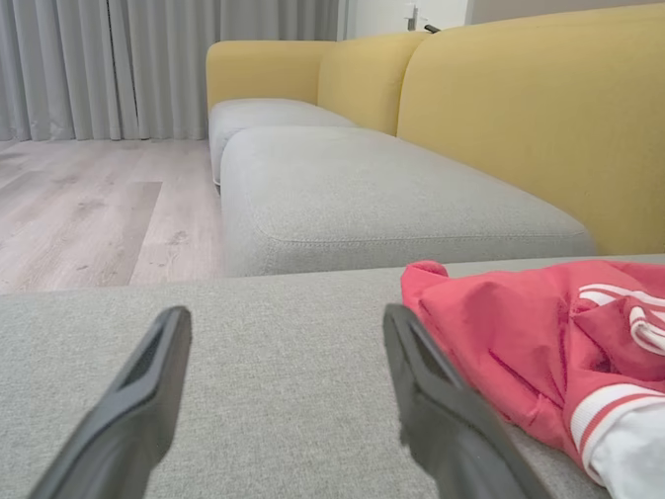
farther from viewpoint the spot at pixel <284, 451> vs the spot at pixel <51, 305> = The spot at pixel <51, 305>
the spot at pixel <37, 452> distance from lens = 8.7 inches
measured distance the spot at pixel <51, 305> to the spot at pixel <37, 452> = 7.0 inches
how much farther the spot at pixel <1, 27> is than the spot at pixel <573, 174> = 83.1 inches
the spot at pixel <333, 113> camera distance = 88.1 inches
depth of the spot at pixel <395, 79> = 68.7 inches
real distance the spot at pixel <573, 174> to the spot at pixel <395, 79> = 38.1 inches
